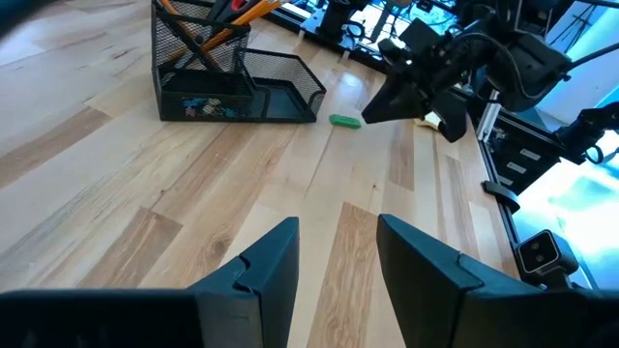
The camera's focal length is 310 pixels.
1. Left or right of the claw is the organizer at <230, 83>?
Left
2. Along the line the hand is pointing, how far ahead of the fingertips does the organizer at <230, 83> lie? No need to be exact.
34 centimeters
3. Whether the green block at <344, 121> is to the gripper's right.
Yes
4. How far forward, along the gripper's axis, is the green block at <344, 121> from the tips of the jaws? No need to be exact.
39 centimeters
